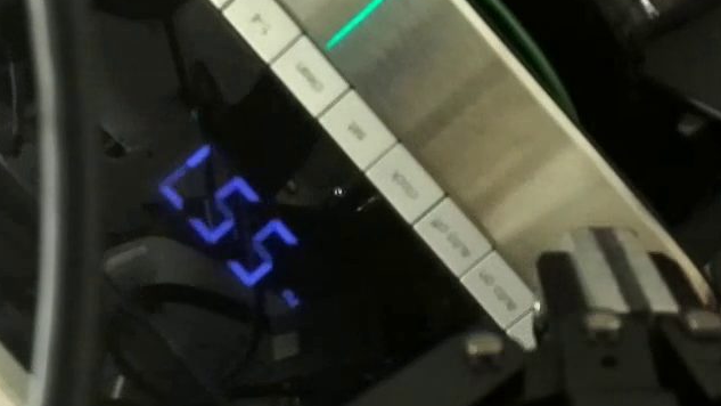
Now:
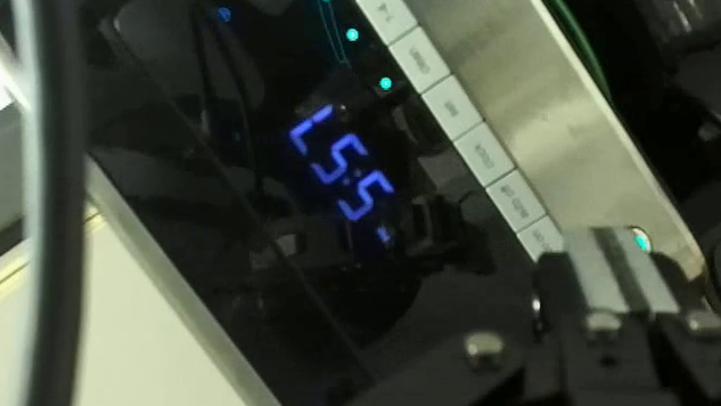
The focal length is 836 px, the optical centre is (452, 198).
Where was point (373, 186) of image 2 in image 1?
[270, 239]
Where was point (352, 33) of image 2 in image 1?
[224, 54]
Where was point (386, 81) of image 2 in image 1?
[273, 108]
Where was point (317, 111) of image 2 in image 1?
[191, 154]
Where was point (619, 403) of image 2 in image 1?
on the gripper
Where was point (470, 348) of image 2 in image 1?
on the gripper
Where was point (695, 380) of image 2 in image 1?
on the gripper
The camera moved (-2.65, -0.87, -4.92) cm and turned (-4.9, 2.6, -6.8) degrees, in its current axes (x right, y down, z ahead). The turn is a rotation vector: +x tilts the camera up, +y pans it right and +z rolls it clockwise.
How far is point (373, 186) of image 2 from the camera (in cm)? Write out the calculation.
Same point in image 1: (270, 239)
Lens distortion: small
Without the rotation = (270, 239) rotated by (4.9, -2.6, 6.8) degrees = (230, 143)
Parallax in x = 230 - 373 = -143 px
Pixels from centre = 230 - 452 = -222 px
Depth = (focal length * move right - pixels from centre * move ahead) / parallax = (836 * (-2.65) - (-222) * (-4.92)) / (-143) = (-2215.4 - 1092.24) / (-143) = -3307.64 / (-143) = 23.1 cm
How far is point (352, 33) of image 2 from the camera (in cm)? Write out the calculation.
Same point in image 1: (224, 54)
Lens distortion: small
Without the rotation = (224, 54) rotated by (4.9, -2.6, 6.8) degrees = (201, -53)
Parallax in x = 201 - 352 = -151 px
Pixels from centre = 201 - 452 = -251 px
Depth = (focal length * move right - pixels from centre * move ahead) / parallax = (836 * (-2.65) - (-251) * (-4.92)) / (-151) = (-2215.4 - 1234.92) / (-151) = -3450.32 / (-151) = 22.8 cm
